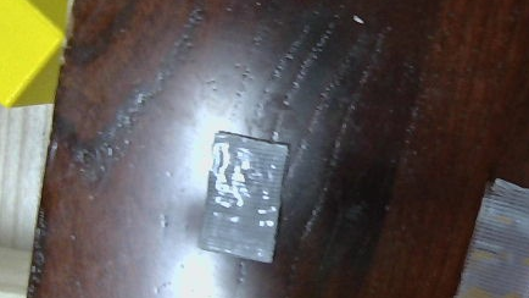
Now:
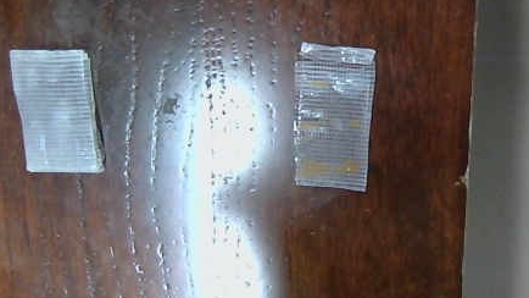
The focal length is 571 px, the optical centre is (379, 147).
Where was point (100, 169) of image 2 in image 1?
[269, 259]
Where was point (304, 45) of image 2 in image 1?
[497, 182]
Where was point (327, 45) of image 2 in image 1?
[519, 186]
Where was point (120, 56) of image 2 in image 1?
[319, 158]
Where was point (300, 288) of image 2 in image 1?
out of view
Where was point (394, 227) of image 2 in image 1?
out of view
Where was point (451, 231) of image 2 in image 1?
out of view
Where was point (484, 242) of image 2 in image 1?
out of view
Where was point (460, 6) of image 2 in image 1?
out of view
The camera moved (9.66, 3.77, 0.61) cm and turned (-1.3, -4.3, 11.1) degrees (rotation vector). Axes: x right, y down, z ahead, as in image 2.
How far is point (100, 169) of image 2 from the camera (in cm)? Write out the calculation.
In image 1: (269, 259)
Lens distortion: small
Without the rotation = (269, 259) rotated by (1.3, 4.3, -11.1) degrees = (335, 259)
Disparity in x = 335 − 100 = 235 px
Pixels from centre = 335 − 379 = -44 px
Depth = (focal length × move right − pixels from centre × move ahead) / disparity = (571 × 9.66 − (-44) × 0.61) / 235 = (5515.86 − (-26.84)) / 235 = 5542.7 / 235 = 23.6 cm
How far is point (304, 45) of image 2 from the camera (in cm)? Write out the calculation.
In image 1: (497, 182)
Lens distortion: small
Without the rotation = (497, 182) rotated by (1.3, 4.3, -11.1) degrees = (546, 142)
Disparity in x = 546 − 304 = 242 px
Pixels from centre = 546 − 379 = 167 px
Depth = (focal length × move right − pixels from centre × move ahead) / disparity = (571 × 9.66 − 167 × 0.61) / 242 = (5515.86 − 101.87) / 242 = 5413.99 / 242 = 22.4 cm
